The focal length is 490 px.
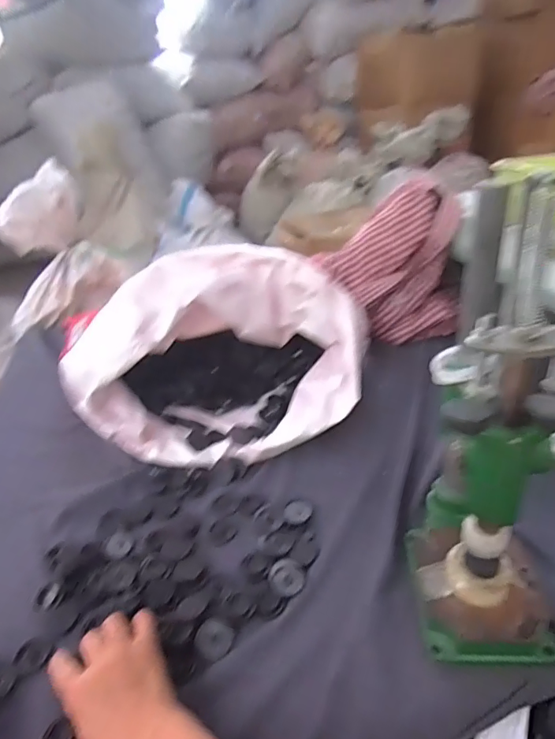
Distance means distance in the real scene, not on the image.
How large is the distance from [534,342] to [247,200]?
2631mm

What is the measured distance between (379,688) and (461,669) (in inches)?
3.10

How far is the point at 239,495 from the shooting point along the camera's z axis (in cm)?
64.5

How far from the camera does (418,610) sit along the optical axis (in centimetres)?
48.8

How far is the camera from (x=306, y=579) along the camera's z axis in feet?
1.738

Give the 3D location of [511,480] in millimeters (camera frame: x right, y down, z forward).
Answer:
(189, 89, 398)

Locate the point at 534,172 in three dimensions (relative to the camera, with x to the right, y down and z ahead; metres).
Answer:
(0.431, -0.330, 0.828)

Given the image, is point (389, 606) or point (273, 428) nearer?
point (389, 606)

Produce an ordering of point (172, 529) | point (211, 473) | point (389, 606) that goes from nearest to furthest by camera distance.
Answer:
1. point (389, 606)
2. point (172, 529)
3. point (211, 473)

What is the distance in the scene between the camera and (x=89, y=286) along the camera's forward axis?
1.168 metres

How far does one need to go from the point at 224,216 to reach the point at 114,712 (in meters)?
2.424

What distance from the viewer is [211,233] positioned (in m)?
2.546

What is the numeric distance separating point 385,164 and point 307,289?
229.1 cm

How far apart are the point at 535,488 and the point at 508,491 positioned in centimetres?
20.4

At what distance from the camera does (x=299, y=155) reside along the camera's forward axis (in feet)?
8.733

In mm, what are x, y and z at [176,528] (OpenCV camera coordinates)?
(-125, 196, 609)

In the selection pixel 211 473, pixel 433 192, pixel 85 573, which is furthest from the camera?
pixel 433 192

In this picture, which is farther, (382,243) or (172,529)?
(382,243)

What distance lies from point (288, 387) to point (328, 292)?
18.5 centimetres

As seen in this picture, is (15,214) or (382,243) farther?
(15,214)

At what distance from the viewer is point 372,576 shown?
0.521 metres

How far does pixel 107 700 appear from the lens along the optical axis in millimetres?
401

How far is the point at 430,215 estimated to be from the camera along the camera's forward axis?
857 mm
